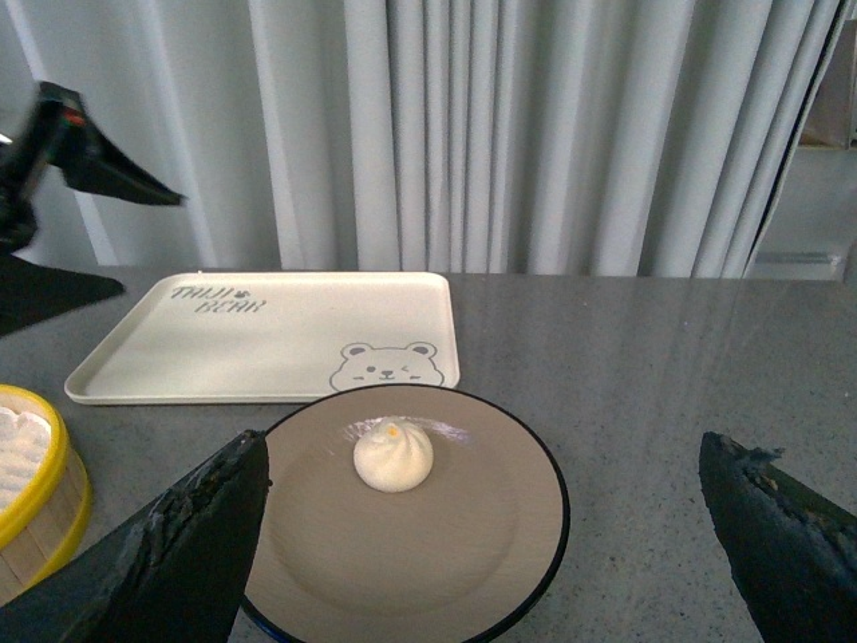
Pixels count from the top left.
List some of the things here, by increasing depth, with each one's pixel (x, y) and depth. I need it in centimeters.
- yellow bamboo steamer: [42, 528], 32.9 cm
- brown round plate: [465, 553], 34.1 cm
- white dumpling: [394, 456], 37.6 cm
- cream rectangular tray: [193, 338], 59.7 cm

